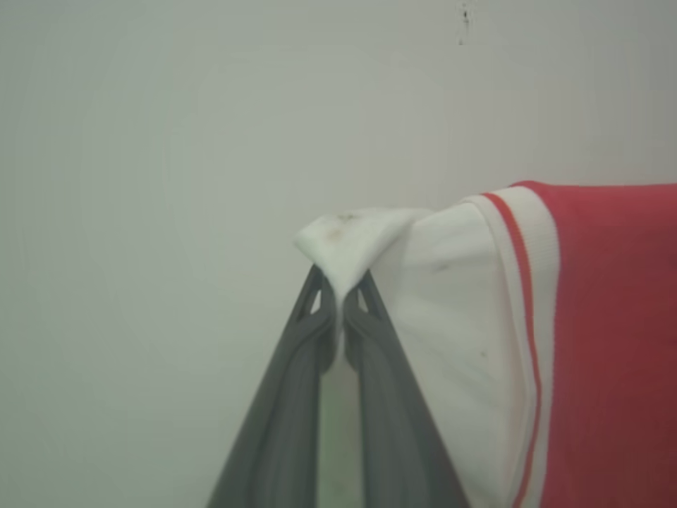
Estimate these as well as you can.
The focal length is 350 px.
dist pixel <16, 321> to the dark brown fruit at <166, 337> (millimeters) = Not in the image
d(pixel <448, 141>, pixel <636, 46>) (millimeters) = 164
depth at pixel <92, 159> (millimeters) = 260
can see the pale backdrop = YES
